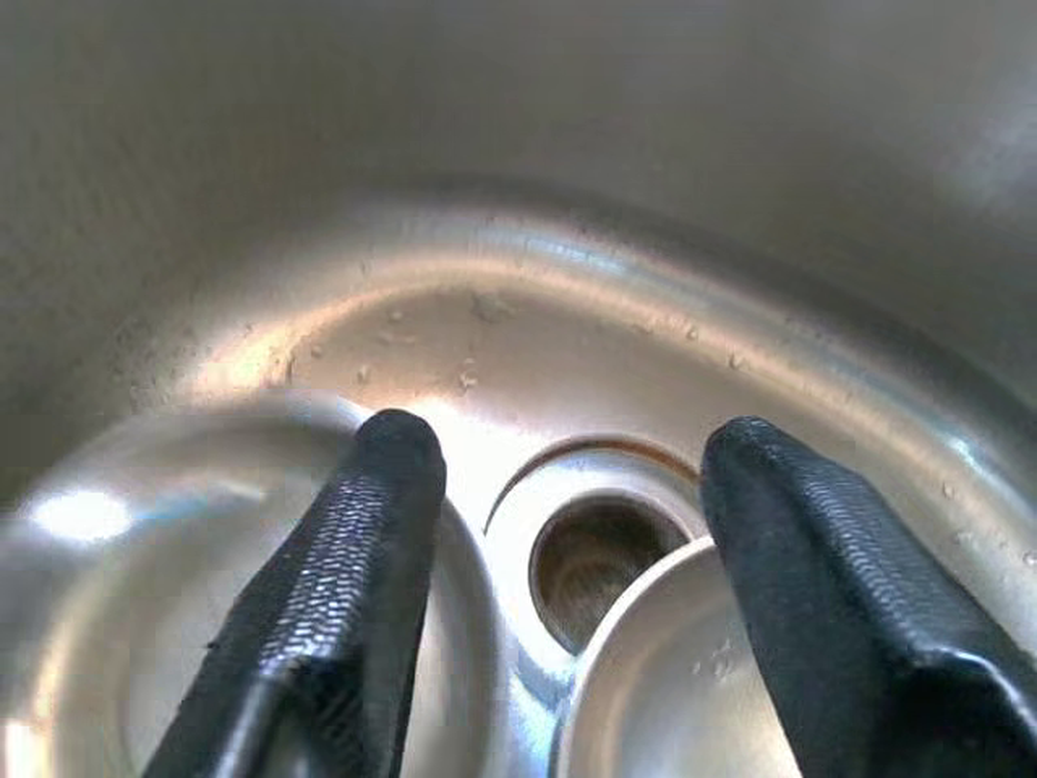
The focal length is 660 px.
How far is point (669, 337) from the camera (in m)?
0.305
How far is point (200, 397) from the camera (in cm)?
25.5
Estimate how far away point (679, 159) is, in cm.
26.5
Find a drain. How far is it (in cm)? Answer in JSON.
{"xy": [600, 542], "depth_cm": 27.8}
